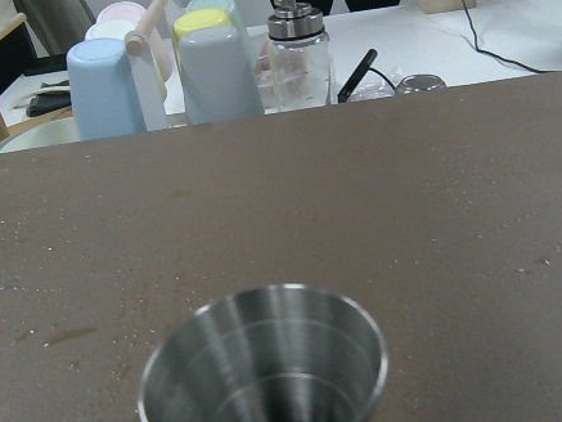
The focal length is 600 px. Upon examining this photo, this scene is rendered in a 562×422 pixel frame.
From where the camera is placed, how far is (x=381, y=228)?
0.35 metres

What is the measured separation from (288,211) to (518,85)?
0.811ft

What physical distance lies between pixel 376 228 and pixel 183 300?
11.6cm

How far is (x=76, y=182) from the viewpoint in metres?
0.46

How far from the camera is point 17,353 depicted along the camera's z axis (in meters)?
0.30

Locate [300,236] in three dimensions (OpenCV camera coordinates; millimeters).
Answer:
(11, 15, 352)

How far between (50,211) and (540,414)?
1.093 feet

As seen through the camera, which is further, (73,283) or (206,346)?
(73,283)

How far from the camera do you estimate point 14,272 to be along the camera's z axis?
36.6 centimetres

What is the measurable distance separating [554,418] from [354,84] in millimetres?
564

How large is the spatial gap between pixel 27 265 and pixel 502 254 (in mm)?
274

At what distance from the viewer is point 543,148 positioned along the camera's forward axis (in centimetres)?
39.6

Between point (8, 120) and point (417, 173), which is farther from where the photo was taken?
point (8, 120)

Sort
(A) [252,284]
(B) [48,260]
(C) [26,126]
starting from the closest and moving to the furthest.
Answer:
(A) [252,284], (B) [48,260], (C) [26,126]

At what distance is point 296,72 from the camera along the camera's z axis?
543 mm

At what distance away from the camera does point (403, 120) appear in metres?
0.46

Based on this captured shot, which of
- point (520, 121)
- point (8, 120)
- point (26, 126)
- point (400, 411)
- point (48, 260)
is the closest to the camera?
point (400, 411)

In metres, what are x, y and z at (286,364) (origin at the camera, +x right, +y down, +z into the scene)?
(0.001, 0.036, 0.142)

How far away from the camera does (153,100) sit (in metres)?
0.54

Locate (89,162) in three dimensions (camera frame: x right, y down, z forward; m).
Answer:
(-0.149, -0.038, 0.480)

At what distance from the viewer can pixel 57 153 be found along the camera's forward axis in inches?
19.78

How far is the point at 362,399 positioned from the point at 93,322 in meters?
0.22
